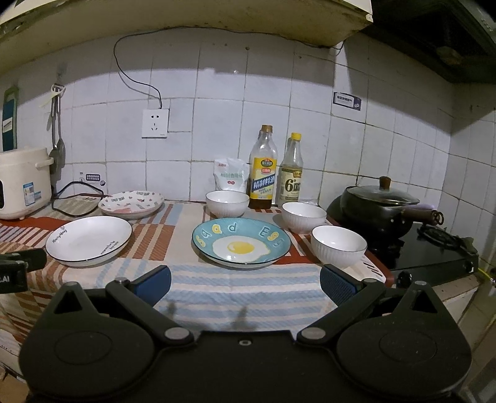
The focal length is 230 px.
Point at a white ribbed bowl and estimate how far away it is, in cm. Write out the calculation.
Location: (223, 203)
Opposite edges: (206, 204), (248, 204)
Apparent size = 248 - 206 = 42 px
Real size ≈ 10.7 cm
Depth = focal length * real size / apparent size = 230 * 10.7 / 42 = 58.6 cm
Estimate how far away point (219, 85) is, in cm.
63.8
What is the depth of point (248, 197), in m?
0.637
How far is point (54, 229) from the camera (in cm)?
45.6
